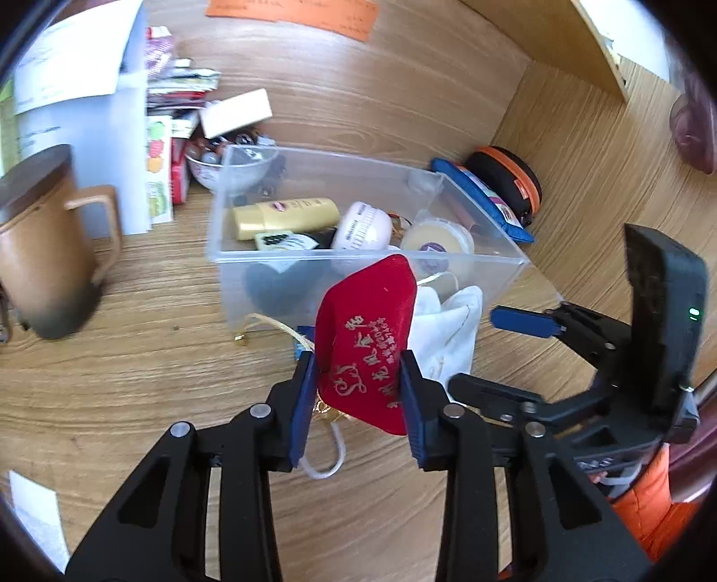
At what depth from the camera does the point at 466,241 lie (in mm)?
219

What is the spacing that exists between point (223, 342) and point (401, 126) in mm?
397

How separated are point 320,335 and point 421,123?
41.6 cm

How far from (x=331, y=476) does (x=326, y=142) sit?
1.285 ft

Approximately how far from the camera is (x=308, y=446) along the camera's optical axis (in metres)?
0.139

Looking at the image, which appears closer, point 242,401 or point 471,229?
point 242,401

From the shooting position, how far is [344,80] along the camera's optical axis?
0.958 ft

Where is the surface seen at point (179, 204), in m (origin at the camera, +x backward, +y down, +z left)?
(-0.244, -0.092, 0.196)

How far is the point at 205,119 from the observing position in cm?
20.6

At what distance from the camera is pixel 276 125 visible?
305mm

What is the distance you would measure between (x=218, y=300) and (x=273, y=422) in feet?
0.472

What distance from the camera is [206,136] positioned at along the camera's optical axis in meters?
0.216

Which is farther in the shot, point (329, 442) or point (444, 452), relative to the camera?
point (329, 442)

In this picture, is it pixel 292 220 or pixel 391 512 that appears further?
pixel 292 220

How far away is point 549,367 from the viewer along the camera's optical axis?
24.9 centimetres

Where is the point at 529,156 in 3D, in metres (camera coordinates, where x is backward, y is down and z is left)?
(-0.388, -0.243, -0.310)

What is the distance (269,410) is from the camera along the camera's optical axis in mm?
74
